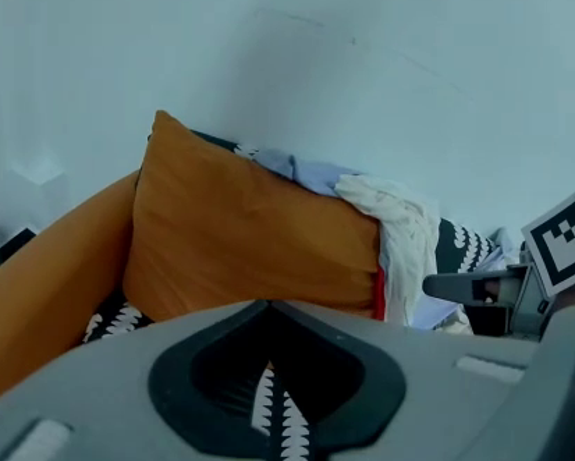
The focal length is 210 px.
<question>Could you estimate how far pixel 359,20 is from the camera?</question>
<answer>0.267 m</answer>
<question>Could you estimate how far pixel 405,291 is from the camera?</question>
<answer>0.320 m</answer>
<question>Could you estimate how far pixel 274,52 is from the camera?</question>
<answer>0.312 m</answer>
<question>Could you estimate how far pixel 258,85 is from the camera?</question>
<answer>0.351 m</answer>
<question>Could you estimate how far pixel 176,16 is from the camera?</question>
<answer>0.255 m</answer>
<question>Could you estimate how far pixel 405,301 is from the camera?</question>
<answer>0.326 m</answer>
